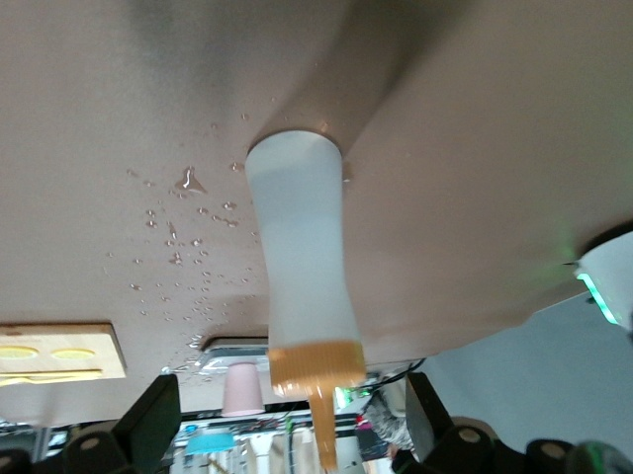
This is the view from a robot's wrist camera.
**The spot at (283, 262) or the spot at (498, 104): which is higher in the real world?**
The spot at (283, 262).

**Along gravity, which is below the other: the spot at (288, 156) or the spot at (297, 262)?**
The spot at (288, 156).

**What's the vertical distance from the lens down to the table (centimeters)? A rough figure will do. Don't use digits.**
Nineteen centimetres.

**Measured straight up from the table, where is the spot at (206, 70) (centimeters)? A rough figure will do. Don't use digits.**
Zero centimetres.

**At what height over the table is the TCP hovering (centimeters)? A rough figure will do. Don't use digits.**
Sixteen centimetres.

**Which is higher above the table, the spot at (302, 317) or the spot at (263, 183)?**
The spot at (302, 317).

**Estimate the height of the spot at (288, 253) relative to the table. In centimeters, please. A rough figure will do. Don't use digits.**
Eight centimetres.

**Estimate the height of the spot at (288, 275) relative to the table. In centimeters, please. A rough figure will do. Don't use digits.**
Nine centimetres.

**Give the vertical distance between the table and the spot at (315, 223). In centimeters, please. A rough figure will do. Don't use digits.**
Seven centimetres.

